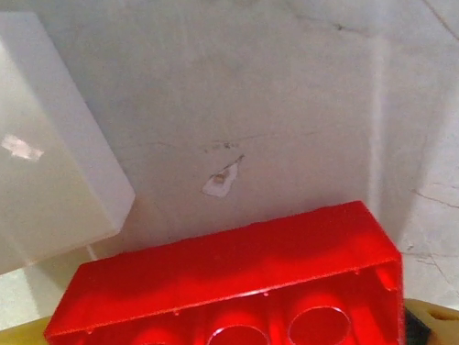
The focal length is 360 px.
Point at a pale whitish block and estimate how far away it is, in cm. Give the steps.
Location: (44, 190)
Opposite edges: (45, 32), (45, 258)
Size in the image = 258 - 32 = 226 px
Real size ≈ 4.0 cm
Distance = focal length · real size / size in the image = 360 · 4.0 / 226 = 6.4 cm
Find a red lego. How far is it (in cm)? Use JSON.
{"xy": [213, 328], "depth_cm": 6.9}
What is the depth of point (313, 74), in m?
0.070
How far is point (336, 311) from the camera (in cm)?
7.1
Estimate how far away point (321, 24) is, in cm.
6.6
